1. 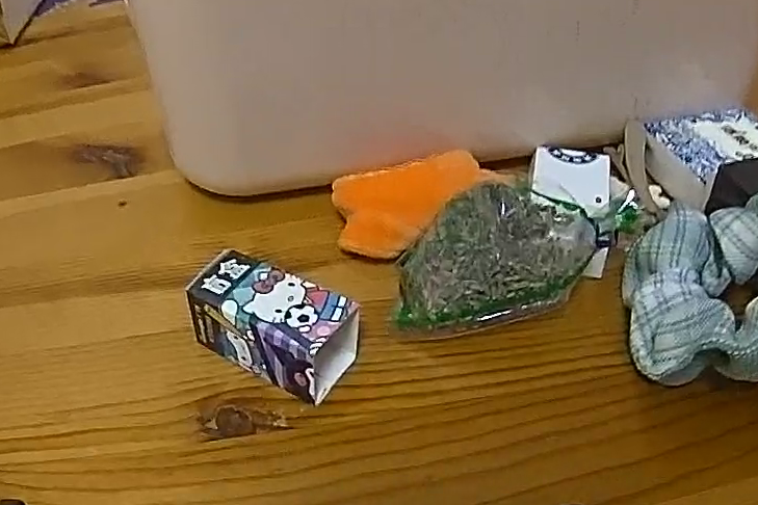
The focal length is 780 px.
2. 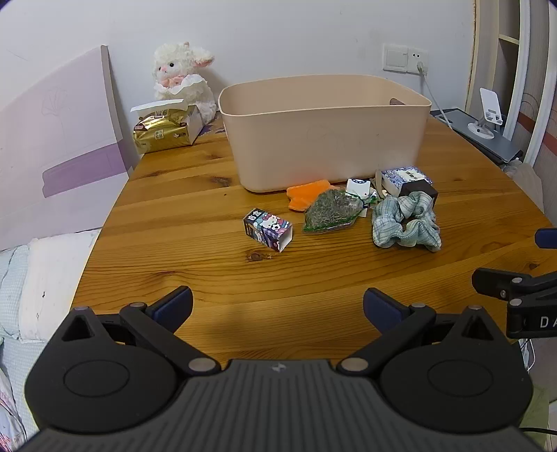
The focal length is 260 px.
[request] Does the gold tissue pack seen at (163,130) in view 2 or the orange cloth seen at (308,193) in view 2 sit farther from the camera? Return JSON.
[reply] {"result": "gold tissue pack"}
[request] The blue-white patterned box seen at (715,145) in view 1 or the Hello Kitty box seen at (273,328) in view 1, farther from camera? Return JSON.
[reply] {"result": "blue-white patterned box"}
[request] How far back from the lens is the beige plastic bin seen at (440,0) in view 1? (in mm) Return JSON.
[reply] {"result_mm": 234}
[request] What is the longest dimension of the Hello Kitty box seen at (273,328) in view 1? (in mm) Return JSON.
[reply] {"result_mm": 55}
